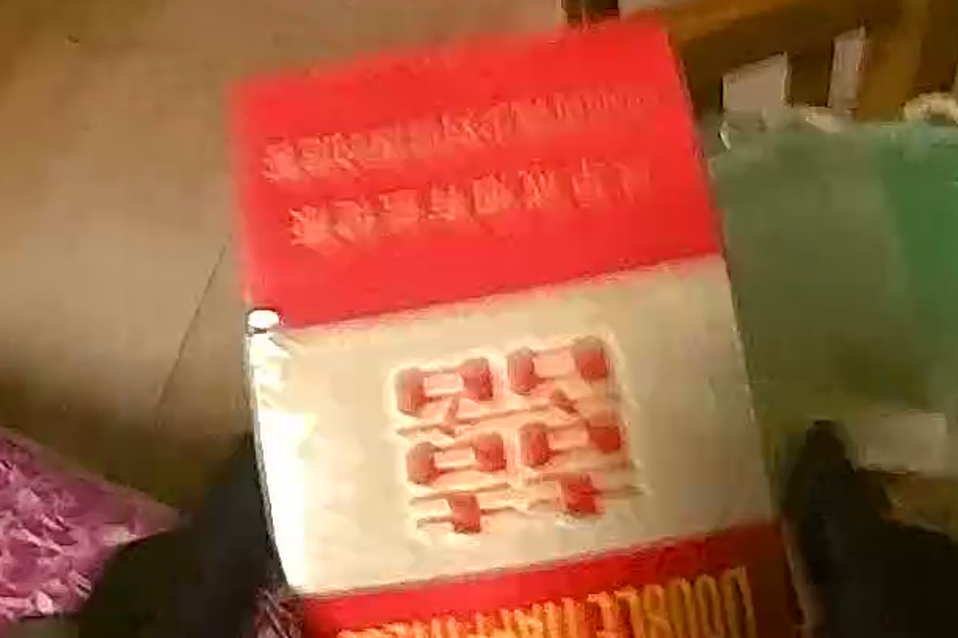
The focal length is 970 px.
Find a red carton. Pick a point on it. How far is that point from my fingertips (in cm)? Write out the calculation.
Where the fingertips would meet: at (538, 467), depth ≈ 13.1 cm
Red carton: at (500, 405), depth ≈ 10.4 cm
Ahead = object depth - fingertip depth = 10.4 - 13.1 = -2.7 cm
Right of the fingertips ≈ -0.4 cm
Down from the fingertips ≈ -1.4 cm
Total distance = √(ahead² + right² + down²) = √((-2.7)² + (-0.4)² + (-1.4)²) = 3.1 cm
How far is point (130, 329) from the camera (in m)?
0.925
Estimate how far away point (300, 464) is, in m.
0.103
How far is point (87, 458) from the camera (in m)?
0.847
